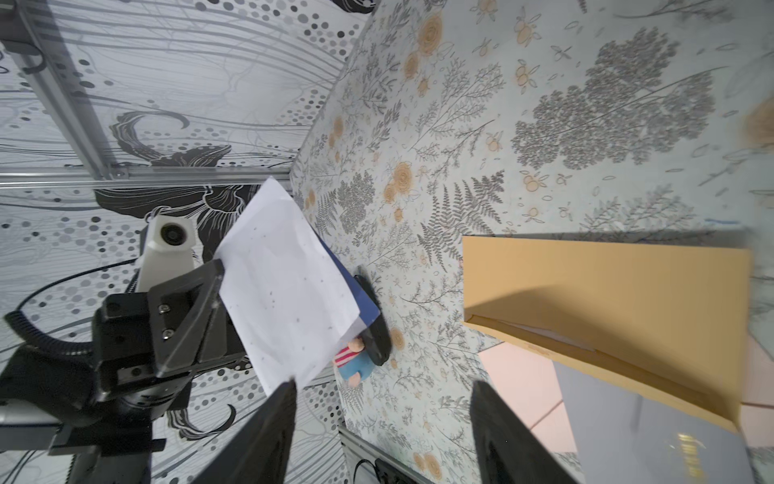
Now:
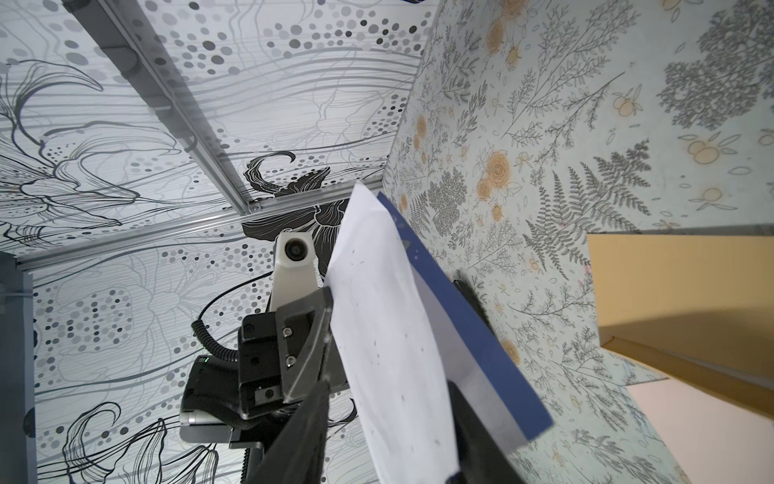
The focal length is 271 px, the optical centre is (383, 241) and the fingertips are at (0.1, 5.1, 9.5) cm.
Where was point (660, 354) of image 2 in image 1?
[499, 323]
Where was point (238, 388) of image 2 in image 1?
[89, 372]
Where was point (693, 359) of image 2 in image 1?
[517, 324]
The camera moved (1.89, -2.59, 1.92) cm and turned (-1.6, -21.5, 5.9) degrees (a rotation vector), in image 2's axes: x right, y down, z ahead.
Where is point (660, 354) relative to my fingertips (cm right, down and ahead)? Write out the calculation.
In image 1: (499, 323)
Lens distortion: small
With the camera's turn undone = (499, 323) rotated by (1.6, 21.5, -5.9) degrees = (660, 316)
Shift in y = 316 - 354 = -38 px
Pixels from centre = 316 - 241 = 75 px
Depth = (focal length × move down - pixels from centre × move ahead) / shift = (271 × (-2.59) - 75 × 1.92) / (-38) = (-701.89 - 144) / (-38) = -845.89 / (-38) = 22.3 cm
Right of the camera ≈ 22.9 cm
Down from the camera ≈ 8.7 cm
From the fingertips = (right, down, depth) - fingertips = (22.9, 8.7, 22.3) - (0.1, 5.1, 9.5) = (22.8, 3.6, 12.8) cm
Between the fingers? no
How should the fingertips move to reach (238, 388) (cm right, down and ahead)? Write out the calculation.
In image 1: (89, 372)
Lens distortion: small
With the camera's turn undone = (89, 372) rotated by (1.6, 21.5, -5.9) degrees = (263, 350)
Shift in y = 350 - 388 = -38 px
Pixels from centre = 350 - 241 = 109 px
Depth = (focal length × move down - pixels from centre × move ahead) / shift = (271 × (-2.59) - 109 × 1.92) / (-38) = (-701.89 - 209.28) / (-38) = -911.17 / (-38) = 24.0 cm
Right of the camera ≈ -12.9 cm
Down from the camera ≈ 12.1 cm
From the fingertips = (right, down, depth) - fingertips = (-12.9, 12.1, 24.0) - (0.1, 5.1, 9.5) = (-13.0, 7.0, 14.5) cm
Between the fingers? no
